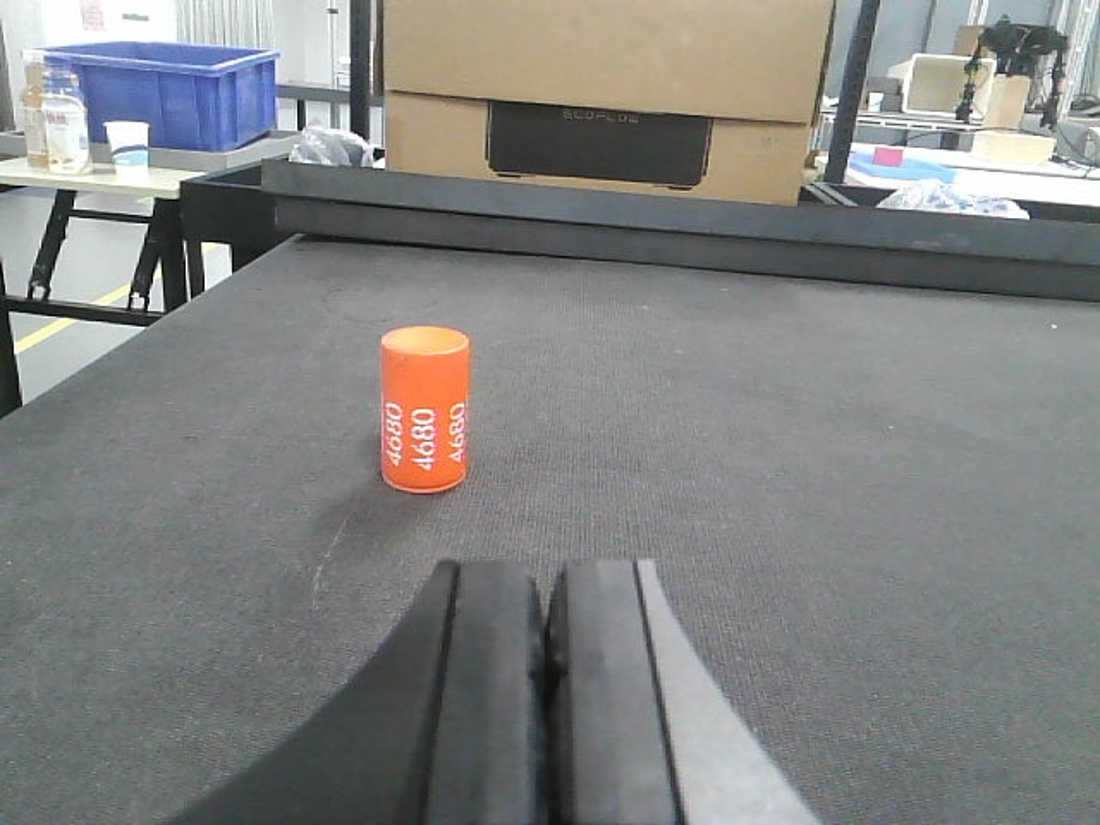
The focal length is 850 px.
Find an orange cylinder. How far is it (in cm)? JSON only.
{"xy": [423, 408], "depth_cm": 43.2}
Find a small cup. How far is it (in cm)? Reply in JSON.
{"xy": [128, 141], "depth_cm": 145.2}
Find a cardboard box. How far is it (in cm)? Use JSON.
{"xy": [604, 88], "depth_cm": 91.1}
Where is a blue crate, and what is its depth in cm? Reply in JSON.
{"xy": [164, 91], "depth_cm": 152.2}
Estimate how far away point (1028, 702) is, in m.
0.339
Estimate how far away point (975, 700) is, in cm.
33.7
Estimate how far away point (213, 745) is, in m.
0.291
